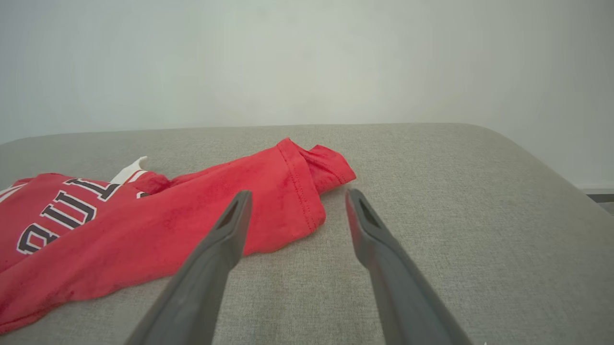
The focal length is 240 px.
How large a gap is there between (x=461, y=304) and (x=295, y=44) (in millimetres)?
524

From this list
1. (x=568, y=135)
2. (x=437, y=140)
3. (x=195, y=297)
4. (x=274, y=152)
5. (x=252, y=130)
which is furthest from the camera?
(x=568, y=135)

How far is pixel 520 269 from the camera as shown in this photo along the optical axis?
0.182 metres

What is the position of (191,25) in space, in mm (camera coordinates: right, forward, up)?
(-243, 474, 346)

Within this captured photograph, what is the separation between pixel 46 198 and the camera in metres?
0.215

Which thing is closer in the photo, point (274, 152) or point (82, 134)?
point (274, 152)

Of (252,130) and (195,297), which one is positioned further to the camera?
(252,130)

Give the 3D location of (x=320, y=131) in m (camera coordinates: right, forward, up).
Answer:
(0.021, 0.398, 0.102)

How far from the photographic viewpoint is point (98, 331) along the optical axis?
15.7 centimetres

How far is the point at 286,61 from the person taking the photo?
19.90 inches

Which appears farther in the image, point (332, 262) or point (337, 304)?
point (332, 262)

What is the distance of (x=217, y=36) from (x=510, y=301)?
619 millimetres

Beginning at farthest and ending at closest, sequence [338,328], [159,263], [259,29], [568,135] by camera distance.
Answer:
[568,135] > [259,29] > [159,263] > [338,328]

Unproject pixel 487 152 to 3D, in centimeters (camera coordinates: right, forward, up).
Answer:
(25.7, 32.8, 5.5)

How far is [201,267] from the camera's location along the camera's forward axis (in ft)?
0.229

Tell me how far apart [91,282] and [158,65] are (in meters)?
0.531

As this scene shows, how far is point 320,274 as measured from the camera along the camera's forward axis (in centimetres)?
18.4

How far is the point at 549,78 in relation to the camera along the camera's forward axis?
1.594 ft

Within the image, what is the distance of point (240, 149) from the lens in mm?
341

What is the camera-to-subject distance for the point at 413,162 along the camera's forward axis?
0.300 meters

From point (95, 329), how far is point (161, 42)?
565mm

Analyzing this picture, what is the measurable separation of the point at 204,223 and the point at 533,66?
700mm

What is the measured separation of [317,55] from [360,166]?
1.078ft
